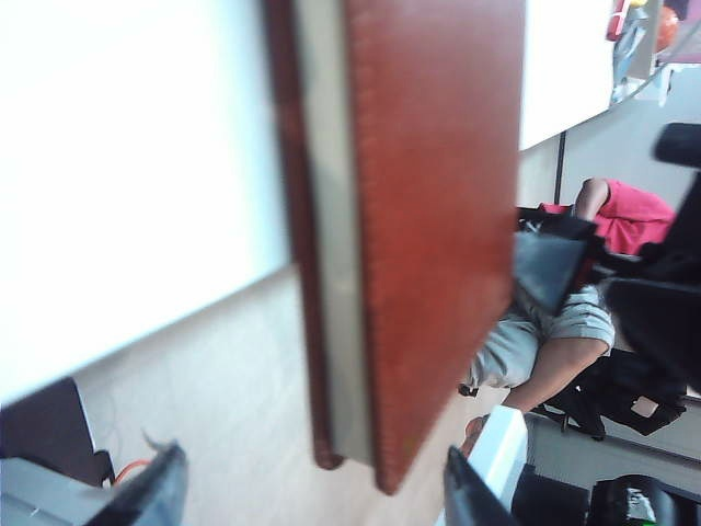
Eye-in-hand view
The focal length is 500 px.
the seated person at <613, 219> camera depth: 169.4 centimeters
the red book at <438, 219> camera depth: 13.2 centimeters
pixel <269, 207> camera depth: 10.8 centimeters
